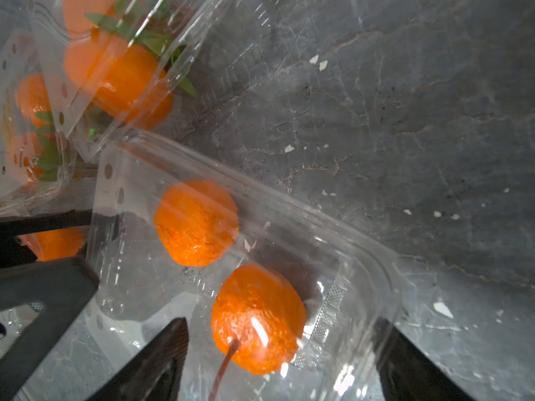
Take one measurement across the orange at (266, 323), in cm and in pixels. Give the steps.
Actual size ≈ 5.5 cm
Opposite edges: (213, 304), (301, 336)
Apparent size = √((301 − 213)² + (336 − 304)²) = 94 px
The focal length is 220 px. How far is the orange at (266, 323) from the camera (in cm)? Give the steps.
Depth = focal length × actual size / apparent size = 220 × 5.5 / 94 = 12.9 cm
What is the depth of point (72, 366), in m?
0.33
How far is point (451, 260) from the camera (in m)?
0.11
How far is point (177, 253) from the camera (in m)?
0.15
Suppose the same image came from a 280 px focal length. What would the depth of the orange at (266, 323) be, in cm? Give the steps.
Depth = focal length × actual size / apparent size = 280 × 5.5 / 94 = 16.4 cm
